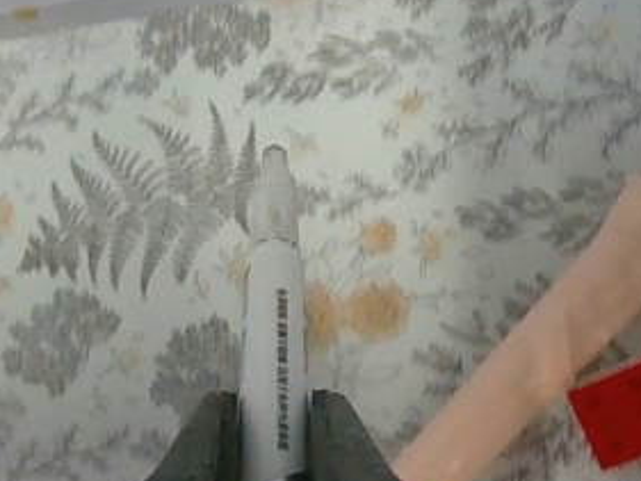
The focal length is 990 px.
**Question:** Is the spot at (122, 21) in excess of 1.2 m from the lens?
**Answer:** No.

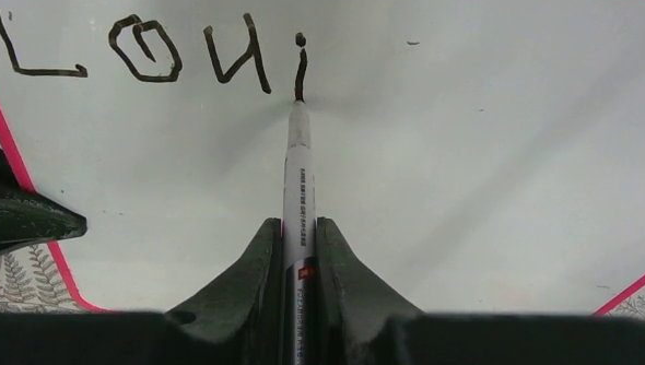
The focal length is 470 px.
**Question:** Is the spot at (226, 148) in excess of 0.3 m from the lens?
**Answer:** No.

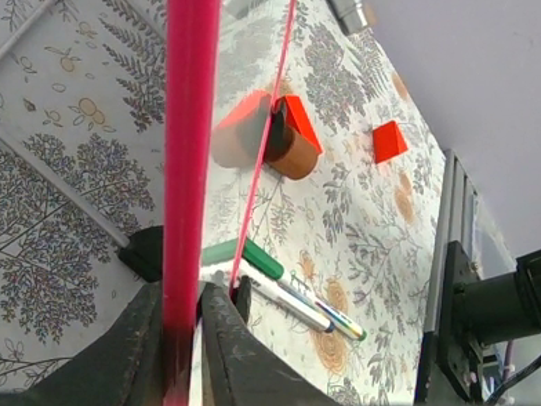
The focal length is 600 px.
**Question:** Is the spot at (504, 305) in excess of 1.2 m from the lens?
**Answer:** No.

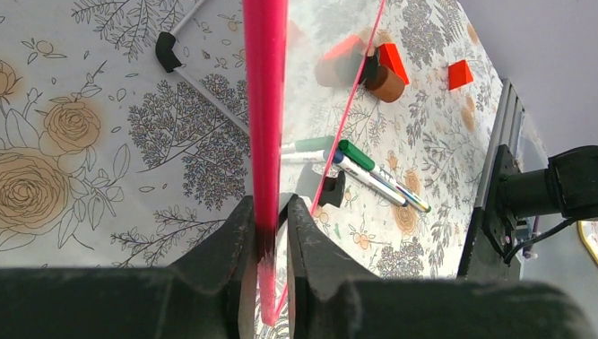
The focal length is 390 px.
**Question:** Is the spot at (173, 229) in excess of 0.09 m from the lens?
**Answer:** Yes.

